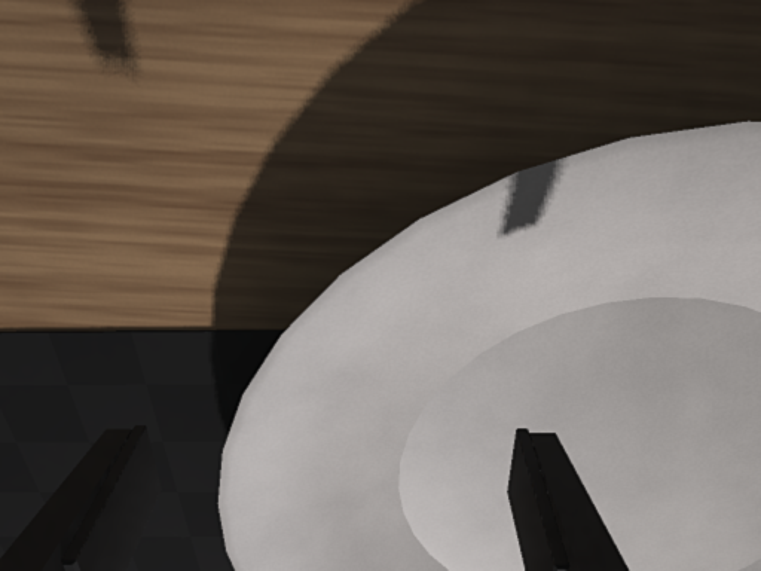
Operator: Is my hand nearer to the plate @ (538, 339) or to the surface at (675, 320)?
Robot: It's the plate @ (538, 339).
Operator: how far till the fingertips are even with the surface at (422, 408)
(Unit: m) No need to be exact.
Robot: Estimated 0.05 m.
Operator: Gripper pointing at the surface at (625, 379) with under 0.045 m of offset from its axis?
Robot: No
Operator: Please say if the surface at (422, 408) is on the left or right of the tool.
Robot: Going by the photo, right.
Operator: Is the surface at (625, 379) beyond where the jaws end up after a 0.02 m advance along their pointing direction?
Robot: Yes
